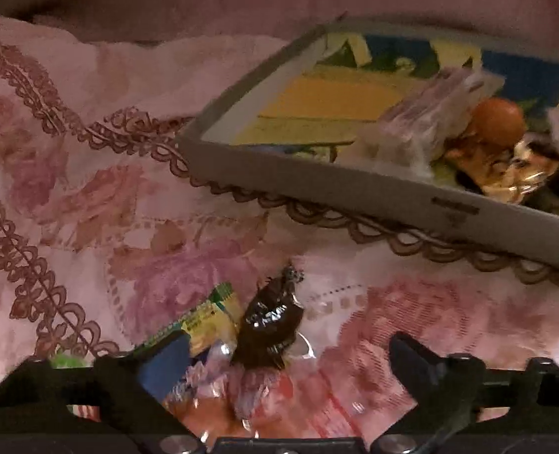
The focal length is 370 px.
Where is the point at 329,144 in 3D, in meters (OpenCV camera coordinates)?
(0.035, -0.060, 0.261)

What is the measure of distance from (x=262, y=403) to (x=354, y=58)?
0.355 m

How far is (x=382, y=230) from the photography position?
0.669ft

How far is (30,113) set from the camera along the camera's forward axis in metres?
0.390

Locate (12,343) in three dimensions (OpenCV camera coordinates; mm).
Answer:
(-192, 80, 206)

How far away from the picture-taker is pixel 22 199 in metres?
0.349

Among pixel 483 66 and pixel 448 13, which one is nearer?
pixel 483 66

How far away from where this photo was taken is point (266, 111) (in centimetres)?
31.4

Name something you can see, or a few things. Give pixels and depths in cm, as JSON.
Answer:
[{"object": "dark candy", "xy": [268, 328], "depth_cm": 15.8}, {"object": "gray tray", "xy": [335, 183], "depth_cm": 20.0}]

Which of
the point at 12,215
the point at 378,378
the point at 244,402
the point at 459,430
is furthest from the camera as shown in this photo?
the point at 12,215

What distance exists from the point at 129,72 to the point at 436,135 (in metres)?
0.430

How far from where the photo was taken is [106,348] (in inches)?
7.69

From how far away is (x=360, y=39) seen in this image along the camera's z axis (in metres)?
0.371

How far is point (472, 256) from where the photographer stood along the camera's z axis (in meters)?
0.179

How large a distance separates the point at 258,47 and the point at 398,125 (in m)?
0.258

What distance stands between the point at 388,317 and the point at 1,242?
0.367 m

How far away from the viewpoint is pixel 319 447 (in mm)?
53

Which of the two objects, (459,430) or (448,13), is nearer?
(459,430)
